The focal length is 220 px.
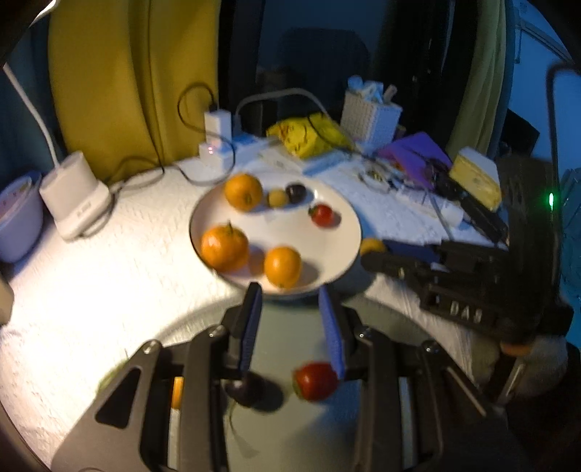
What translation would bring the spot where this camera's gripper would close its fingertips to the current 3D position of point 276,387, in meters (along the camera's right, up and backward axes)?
(-0.009, -0.078, -0.005)

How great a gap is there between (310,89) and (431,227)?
458mm

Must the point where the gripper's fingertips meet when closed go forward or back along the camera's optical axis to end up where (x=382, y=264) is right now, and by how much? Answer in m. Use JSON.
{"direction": "forward", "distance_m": 0.025}

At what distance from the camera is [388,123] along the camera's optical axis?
0.390 m

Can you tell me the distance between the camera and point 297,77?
1.450ft

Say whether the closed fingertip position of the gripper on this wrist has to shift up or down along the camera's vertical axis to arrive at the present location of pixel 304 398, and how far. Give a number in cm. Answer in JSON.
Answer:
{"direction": "down", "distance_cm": 7.1}

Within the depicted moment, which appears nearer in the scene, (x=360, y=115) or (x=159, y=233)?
(x=159, y=233)

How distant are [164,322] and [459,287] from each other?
0.218m

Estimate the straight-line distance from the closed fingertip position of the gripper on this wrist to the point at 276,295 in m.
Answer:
0.041

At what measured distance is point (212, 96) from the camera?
0.932 ft

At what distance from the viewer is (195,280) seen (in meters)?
0.194

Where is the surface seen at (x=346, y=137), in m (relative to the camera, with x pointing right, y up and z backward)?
(0.104, 0.175, -0.364)

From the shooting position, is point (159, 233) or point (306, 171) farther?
point (306, 171)

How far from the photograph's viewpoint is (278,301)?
18.9 centimetres

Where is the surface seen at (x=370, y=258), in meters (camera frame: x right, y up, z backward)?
(0.063, -0.019, -0.164)

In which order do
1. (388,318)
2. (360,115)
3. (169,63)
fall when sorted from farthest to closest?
(360,115), (169,63), (388,318)

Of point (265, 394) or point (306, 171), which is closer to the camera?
point (265, 394)

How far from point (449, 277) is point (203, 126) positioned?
0.375 m

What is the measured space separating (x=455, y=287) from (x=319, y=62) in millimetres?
588

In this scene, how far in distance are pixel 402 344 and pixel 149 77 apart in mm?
385

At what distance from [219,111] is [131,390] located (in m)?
0.364

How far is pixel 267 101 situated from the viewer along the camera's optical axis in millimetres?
320

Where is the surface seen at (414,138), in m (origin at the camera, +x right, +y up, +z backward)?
(0.295, 0.225, -0.426)

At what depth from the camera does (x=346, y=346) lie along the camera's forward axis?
0.234ft

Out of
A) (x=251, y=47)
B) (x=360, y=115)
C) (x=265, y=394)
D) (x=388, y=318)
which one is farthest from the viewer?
(x=360, y=115)

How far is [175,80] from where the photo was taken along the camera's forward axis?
9.18 inches

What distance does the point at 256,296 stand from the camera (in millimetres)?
106
